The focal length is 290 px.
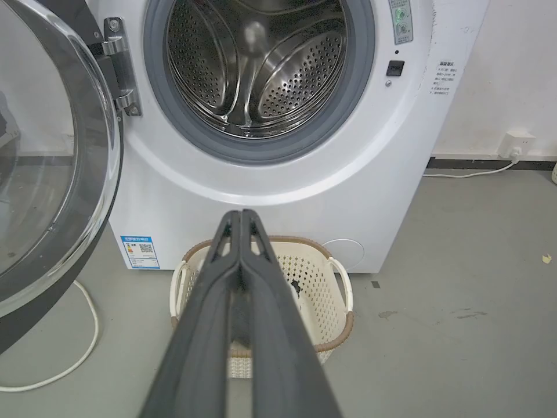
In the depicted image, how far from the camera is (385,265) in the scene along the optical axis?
0.765 meters

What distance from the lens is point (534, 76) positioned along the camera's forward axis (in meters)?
0.964

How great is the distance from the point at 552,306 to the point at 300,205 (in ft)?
2.160

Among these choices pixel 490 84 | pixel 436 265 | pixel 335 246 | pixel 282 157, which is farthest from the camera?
pixel 490 84

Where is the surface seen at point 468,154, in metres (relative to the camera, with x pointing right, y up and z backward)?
(0.721, 0.209, -1.132)

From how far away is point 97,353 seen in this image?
0.522 meters

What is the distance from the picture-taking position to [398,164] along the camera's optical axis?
1.668 feet

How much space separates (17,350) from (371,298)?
761 mm

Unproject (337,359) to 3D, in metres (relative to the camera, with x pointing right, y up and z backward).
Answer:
(0.113, -0.292, -0.565)

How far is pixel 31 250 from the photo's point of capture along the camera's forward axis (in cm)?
28.6

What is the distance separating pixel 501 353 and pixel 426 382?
188 millimetres

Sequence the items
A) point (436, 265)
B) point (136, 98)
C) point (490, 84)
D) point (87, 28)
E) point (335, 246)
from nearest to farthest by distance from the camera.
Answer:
point (87, 28)
point (136, 98)
point (335, 246)
point (436, 265)
point (490, 84)

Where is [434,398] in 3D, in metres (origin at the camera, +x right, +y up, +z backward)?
(0.276, -0.338, -0.526)

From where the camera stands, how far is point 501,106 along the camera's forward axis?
1.021 m

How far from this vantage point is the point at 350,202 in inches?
21.92

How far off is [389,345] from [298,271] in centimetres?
23.0

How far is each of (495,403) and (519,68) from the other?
0.987 m

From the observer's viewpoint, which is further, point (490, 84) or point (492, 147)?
point (492, 147)

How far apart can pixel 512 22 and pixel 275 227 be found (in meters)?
0.961

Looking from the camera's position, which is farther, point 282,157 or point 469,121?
point 469,121

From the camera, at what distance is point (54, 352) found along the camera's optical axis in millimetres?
514

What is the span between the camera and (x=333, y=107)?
0.464 metres

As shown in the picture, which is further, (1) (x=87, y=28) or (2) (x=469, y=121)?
(2) (x=469, y=121)
